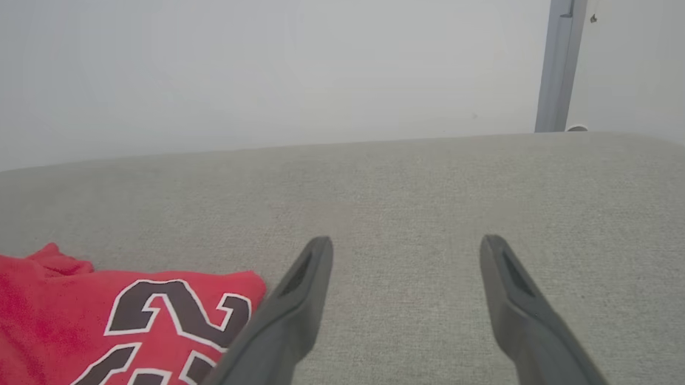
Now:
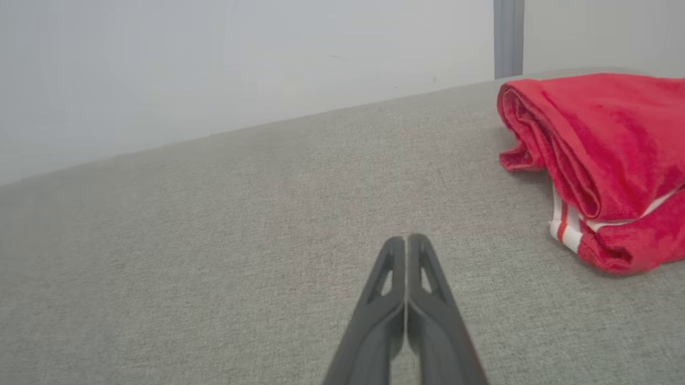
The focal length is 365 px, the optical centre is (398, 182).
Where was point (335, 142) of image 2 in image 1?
[362, 187]
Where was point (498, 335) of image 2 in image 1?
out of view
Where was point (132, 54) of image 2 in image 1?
[196, 62]
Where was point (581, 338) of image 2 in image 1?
out of view
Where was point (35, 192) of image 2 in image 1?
[96, 184]
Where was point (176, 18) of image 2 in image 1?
[239, 34]
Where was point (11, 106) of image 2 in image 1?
[87, 94]
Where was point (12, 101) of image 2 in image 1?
[88, 90]
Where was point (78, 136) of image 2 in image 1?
[141, 127]
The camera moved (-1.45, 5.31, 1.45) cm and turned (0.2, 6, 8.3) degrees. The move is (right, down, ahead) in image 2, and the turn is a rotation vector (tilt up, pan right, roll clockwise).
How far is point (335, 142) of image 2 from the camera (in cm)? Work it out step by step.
Same point in image 1: (362, 187)
Lens distortion: small
With the camera's turn undone = (362, 187) rotated by (-0.2, -6, -8.3) degrees = (324, 196)
Shift in y = 196 - 142 = 54 px
Pixels from centre = 196 - 182 = 14 px
Depth = (focal length · move down - pixels from centre · move ahead) / shift = (365 · 5.31 - 14 · 1.45) / 54 = (1938.15 - 20.3) / 54 = 1917.85 / 54 = 35.5 cm
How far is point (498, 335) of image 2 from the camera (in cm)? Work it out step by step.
Same point in image 1: out of view, so can't triangulate
Depth by eye ≈ 18.1 cm
